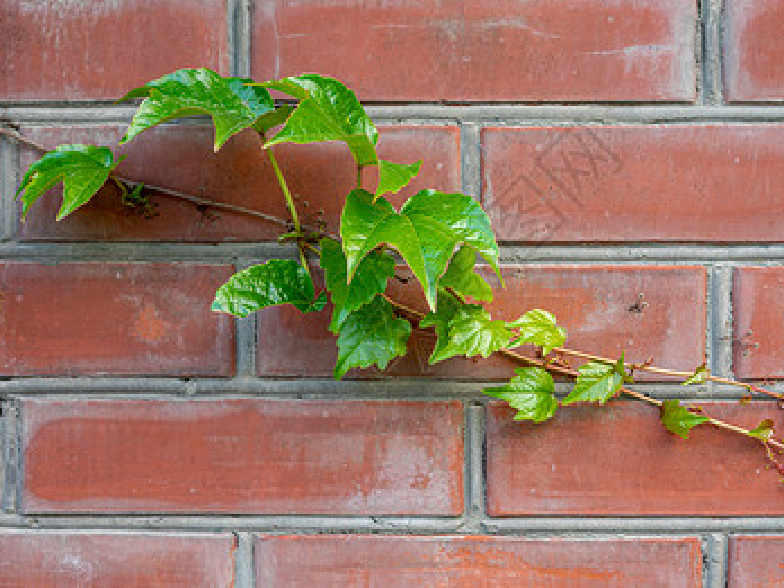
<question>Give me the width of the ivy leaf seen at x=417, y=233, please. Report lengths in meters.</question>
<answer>0.079</answer>
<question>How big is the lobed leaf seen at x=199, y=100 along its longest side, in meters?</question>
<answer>0.083</answer>
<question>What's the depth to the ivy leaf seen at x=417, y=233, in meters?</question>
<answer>0.509</answer>
